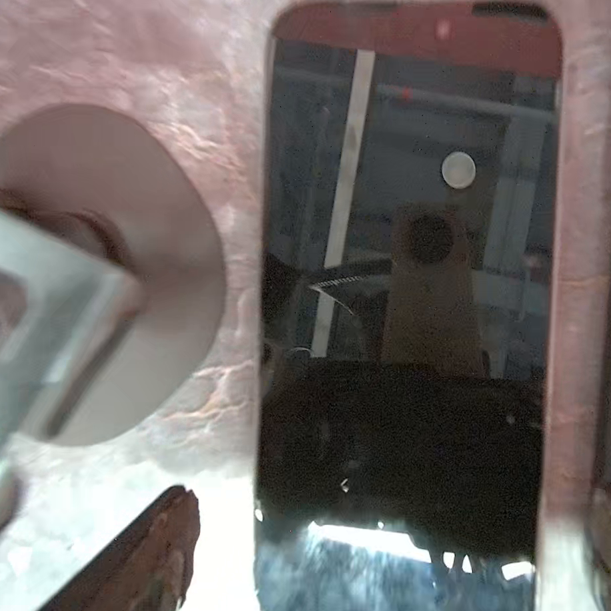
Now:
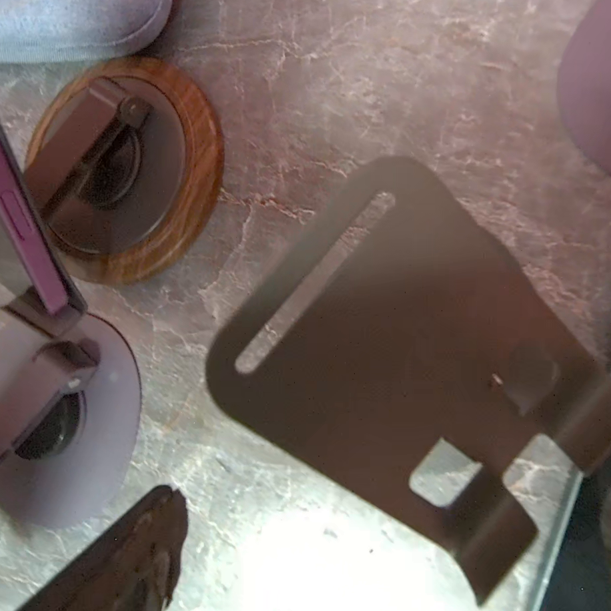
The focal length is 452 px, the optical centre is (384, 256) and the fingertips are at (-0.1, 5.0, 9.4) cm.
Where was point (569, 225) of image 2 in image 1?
[186, 54]
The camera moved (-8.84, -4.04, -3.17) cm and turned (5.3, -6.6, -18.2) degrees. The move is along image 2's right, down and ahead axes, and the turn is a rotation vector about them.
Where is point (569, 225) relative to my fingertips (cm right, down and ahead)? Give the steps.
Match in image 1: (186, 54)
Lens distortion: small
Without the rotation = (186, 54) rotated by (-5.3, 6.6, 18.2) degrees = (311, 68)
Shift in x = 311 - 569 = -258 px
Pixels from centre = 311 - 384 = -73 px
Depth = (focal length * move right - pixels from centre * move ahead) / shift = (452 * (-8.84) - (-73) * (-3.17)) / (-258) = (-3995.68 - 231.41) / (-258) = -4227.09 / (-258) = 16.4 cm
Right of the camera ~ 6.8 cm
Down from the camera ~ -1.0 cm
From the fingertips = (right, down, depth) - fingertips = (6.8, -1.0, 16.4) - (-0.1, 5.0, 9.4) = (6.9, -6.0, 7.0) cm
If I closed now, would that point be between the fingertips? no
